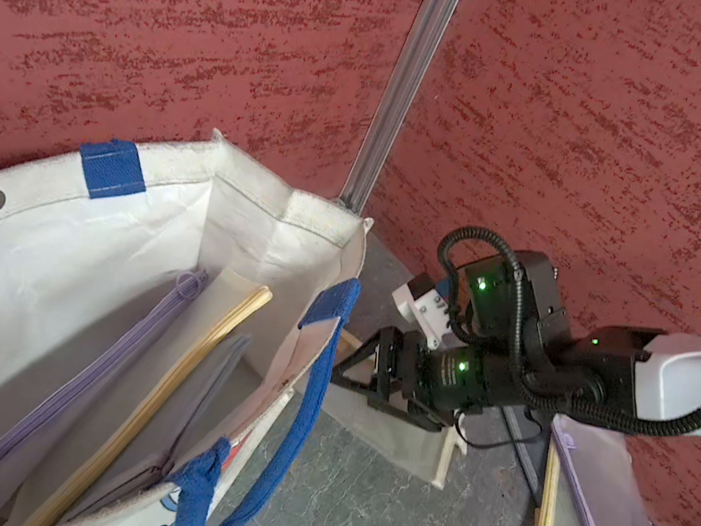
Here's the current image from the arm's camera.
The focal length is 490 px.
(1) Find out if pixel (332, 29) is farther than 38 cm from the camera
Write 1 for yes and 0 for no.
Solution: 1
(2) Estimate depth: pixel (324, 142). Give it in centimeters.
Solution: 74.9
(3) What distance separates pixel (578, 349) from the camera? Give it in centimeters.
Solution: 38.9
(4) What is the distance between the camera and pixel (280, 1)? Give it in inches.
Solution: 20.8
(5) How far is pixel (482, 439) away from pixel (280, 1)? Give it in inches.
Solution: 20.4
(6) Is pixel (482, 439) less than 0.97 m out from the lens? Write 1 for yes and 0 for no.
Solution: 1
